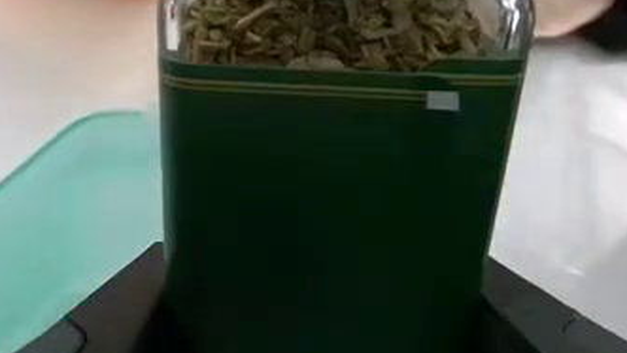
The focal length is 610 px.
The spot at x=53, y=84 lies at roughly 0.246 m from the camera.
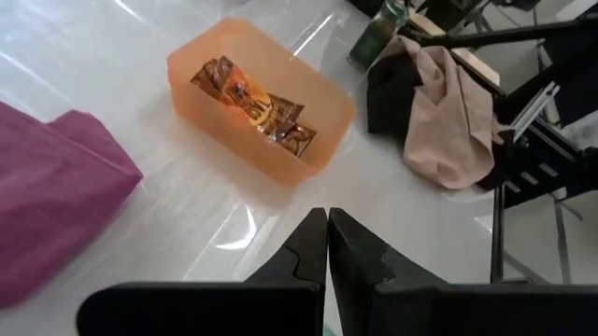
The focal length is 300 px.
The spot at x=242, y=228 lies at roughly 0.307 m from the camera.
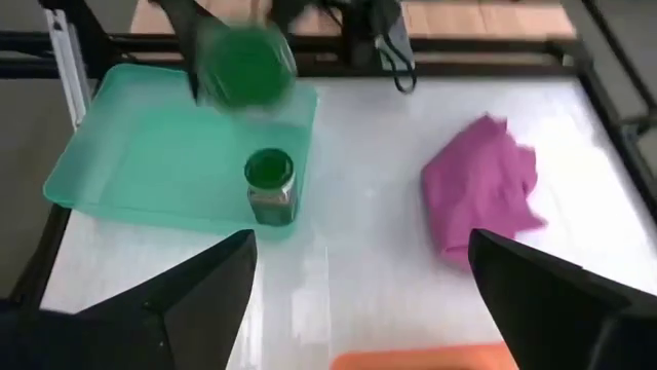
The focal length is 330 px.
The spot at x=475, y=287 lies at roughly 0.378 m from the camera.
